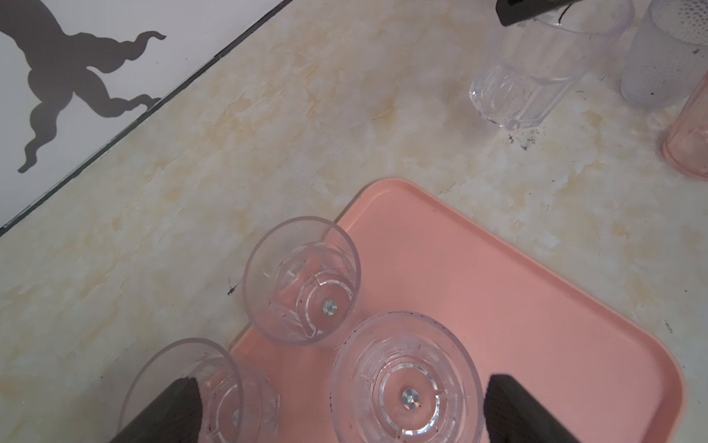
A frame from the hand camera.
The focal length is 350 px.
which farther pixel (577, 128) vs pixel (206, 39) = Pixel (206, 39).
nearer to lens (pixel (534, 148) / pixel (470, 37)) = Pixel (534, 148).
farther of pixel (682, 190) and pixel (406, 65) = Pixel (406, 65).
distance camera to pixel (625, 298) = 28cm.
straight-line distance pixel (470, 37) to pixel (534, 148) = 17cm.
